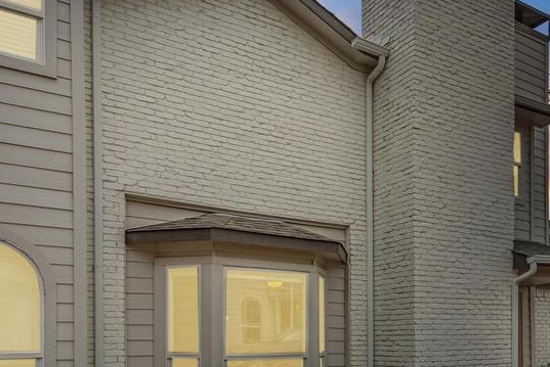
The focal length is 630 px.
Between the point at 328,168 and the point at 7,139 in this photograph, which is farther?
the point at 328,168

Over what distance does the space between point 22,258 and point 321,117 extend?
5.20 metres

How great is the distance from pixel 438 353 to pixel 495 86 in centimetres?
486

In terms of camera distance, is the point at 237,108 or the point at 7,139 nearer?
the point at 7,139

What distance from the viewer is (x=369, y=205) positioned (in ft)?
35.1

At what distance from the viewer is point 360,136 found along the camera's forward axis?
10878 mm

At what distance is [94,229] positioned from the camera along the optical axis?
8323 mm

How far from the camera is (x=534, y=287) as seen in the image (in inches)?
485

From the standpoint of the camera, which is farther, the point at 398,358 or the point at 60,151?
the point at 398,358

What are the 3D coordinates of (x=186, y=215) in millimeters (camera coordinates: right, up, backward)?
(-1222, -458, -9122)

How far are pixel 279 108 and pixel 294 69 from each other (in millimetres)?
781

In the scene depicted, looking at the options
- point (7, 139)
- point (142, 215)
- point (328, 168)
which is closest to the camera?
point (7, 139)

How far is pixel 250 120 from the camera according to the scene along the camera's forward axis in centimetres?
973

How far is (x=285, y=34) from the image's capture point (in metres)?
10.3

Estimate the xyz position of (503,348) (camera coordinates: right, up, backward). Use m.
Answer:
(3.94, -2.85, -10.31)

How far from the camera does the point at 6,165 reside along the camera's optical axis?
283 inches

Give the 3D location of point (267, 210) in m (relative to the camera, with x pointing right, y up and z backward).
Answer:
(-0.09, -0.41, -9.68)

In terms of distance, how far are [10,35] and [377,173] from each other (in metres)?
5.89

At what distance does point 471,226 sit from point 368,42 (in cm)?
358

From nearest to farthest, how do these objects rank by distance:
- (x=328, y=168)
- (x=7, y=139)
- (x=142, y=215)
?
1. (x=7, y=139)
2. (x=142, y=215)
3. (x=328, y=168)

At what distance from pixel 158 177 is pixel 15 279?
241 cm

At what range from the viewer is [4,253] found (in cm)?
704

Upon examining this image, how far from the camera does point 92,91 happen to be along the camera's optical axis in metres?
8.51
